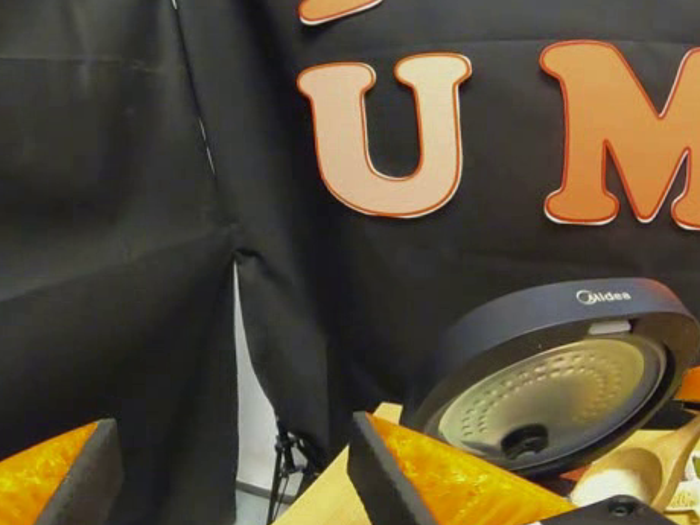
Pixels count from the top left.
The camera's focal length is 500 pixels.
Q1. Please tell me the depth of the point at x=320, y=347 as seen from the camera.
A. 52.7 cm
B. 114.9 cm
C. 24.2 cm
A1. B. 114.9 cm

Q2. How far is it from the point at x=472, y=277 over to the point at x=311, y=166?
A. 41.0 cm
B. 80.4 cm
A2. A. 41.0 cm

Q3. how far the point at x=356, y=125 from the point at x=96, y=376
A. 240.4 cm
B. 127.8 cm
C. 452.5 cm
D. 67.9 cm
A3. D. 67.9 cm

